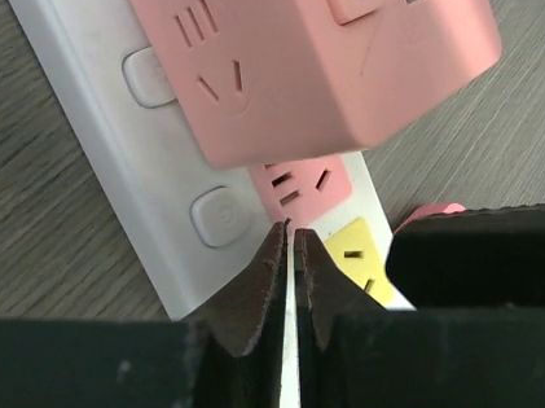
What is the distance between the camera and the surface at column 161, row 188? I need it in cm. Roughly is fine. Just the number. Answer: 14
Tell me which of the surface at column 51, row 193 and the surface at column 404, row 45 is more distant from the lens. Answer: surface at column 51, row 193
Based on this photo, what's the distance between the surface at column 51, row 193 and the surface at column 161, row 188? I need it in cm. Roughly is fine. Just the number. Answer: 4
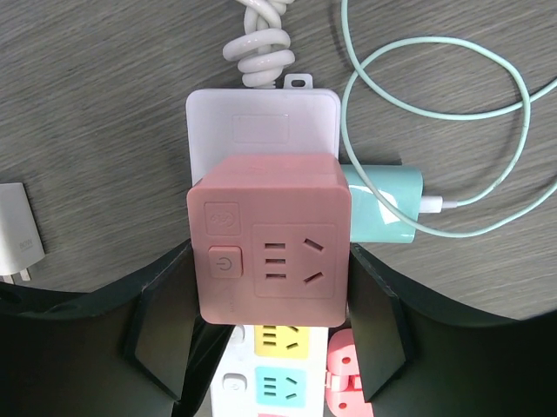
What is the distance between the camera and the surface at column 45, row 74? I need it in cm. Roughly is fine. Just the number. Answer: 21
Tell me which of the surface at column 87, row 297 and the surface at column 479, row 93 is more distant from the lens. Answer: surface at column 479, row 93
Based on this photo, what's the distance between the surface at column 479, row 93 and the surface at column 260, row 33? I need it in cm. Roughly is fine. Just the number. Answer: 13
